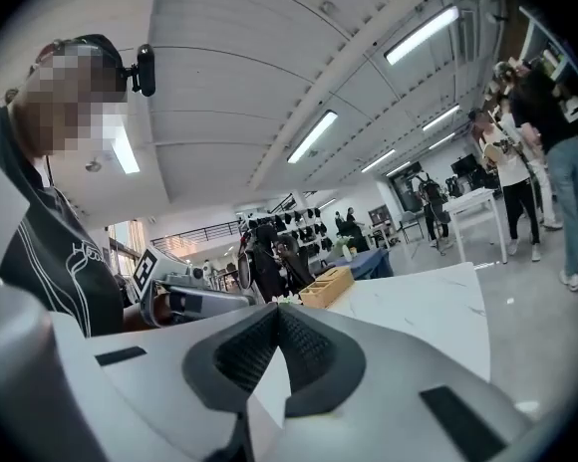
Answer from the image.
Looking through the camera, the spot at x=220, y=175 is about 2.8 meters away.
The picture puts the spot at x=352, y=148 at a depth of 3.6 meters.
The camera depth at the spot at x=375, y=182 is 5.0 meters.
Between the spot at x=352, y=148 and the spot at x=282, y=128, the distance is 2.4 meters.
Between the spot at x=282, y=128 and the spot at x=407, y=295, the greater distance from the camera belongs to the spot at x=282, y=128.
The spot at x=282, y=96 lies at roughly 1.6 meters from the camera.
